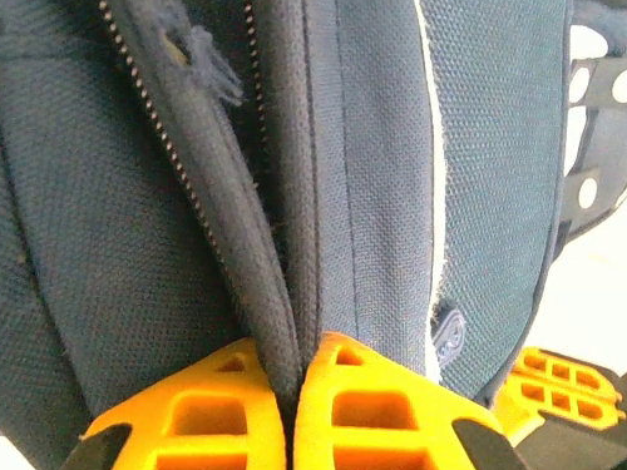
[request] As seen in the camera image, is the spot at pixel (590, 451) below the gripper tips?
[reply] Yes
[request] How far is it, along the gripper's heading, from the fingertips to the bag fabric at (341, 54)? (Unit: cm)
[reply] Around 1.5 centimeters
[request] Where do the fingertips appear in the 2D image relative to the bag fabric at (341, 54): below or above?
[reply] Below
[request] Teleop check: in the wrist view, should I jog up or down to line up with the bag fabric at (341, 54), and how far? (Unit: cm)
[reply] Up 5.5 centimeters
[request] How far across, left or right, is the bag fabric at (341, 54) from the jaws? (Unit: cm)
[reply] Right 0.9 centimeters
